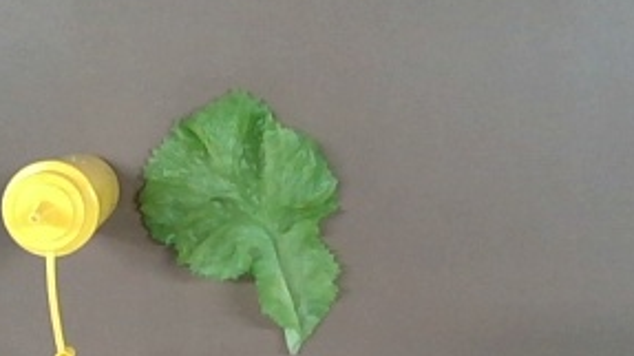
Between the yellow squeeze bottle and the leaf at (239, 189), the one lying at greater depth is the leaf.
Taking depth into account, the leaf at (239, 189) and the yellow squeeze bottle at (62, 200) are 16.2 centimeters apart.
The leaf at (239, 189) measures 13.9 centimeters across.
